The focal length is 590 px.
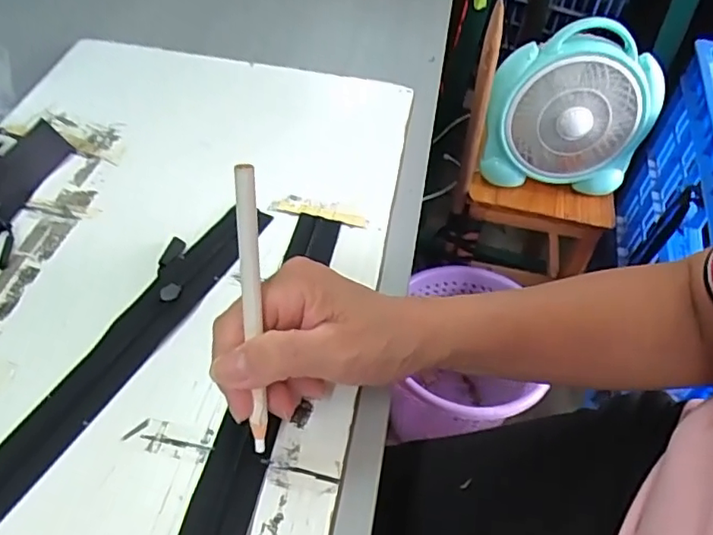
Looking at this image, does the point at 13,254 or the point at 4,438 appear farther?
the point at 13,254

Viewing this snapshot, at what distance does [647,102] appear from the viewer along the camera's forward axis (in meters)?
0.85

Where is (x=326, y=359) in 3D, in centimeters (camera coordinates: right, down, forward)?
(-1.4, 4.3, 27.1)

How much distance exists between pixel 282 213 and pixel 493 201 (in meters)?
0.56

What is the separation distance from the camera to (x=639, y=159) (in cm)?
103.4

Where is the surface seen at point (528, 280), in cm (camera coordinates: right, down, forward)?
(29.6, 2.2, 101.1)

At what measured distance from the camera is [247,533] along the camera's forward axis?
11.09 inches

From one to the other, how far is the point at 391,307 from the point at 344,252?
0.12 metres

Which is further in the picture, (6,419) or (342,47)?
(342,47)

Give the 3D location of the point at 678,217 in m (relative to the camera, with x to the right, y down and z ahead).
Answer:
(0.450, -0.069, 0.819)

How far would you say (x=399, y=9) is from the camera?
754mm

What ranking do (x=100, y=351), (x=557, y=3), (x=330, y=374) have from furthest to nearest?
(x=557, y=3) > (x=100, y=351) > (x=330, y=374)

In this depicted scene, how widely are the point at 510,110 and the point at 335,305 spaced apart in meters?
0.65

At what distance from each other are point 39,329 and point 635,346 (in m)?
0.36

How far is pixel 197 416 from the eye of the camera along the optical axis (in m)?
0.32

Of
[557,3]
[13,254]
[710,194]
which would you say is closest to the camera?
[13,254]

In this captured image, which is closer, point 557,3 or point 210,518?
point 210,518

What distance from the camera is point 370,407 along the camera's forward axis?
328 millimetres

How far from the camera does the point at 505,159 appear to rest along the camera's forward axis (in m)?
0.90

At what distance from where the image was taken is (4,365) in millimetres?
331

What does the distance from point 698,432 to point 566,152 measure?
23.21 inches

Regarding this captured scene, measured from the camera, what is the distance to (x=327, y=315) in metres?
0.29

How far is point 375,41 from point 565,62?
0.26 meters
